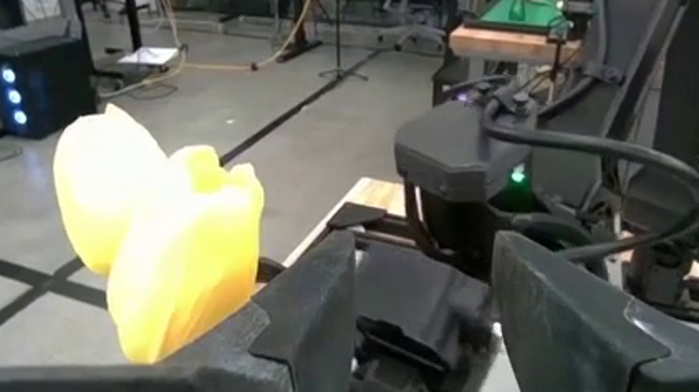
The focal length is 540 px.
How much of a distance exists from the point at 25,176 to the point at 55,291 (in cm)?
109.1

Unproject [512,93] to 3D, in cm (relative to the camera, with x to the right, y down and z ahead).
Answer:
(8.4, -5.3, 26.9)

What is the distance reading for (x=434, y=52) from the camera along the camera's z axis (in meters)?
4.69

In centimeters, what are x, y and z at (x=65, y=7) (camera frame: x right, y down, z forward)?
(-181.5, -121.0, 343.3)

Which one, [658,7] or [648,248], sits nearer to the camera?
[658,7]

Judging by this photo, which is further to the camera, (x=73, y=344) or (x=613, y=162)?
(x=73, y=344)

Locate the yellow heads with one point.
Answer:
(163, 227)

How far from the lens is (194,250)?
105 mm

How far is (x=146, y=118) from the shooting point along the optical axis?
337.8cm

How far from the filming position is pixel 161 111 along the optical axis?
11.451 ft

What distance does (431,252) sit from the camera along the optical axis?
10.81 inches

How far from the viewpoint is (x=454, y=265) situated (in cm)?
27.1

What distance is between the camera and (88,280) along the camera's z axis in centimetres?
203.2

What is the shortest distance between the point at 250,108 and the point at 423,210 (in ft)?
11.00

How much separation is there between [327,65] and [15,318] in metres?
3.04

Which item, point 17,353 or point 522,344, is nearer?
point 522,344

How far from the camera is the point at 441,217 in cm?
25.9

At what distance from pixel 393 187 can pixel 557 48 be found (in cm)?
112.8
